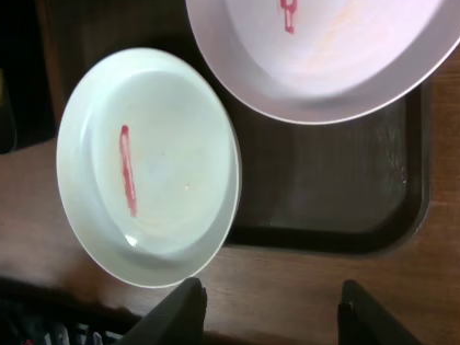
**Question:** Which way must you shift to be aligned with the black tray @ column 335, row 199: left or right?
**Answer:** right

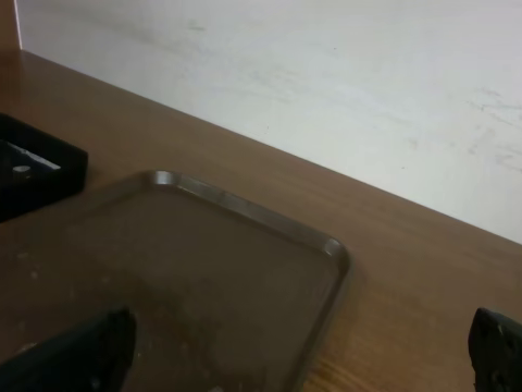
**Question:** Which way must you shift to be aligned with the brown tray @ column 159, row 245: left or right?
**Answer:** left

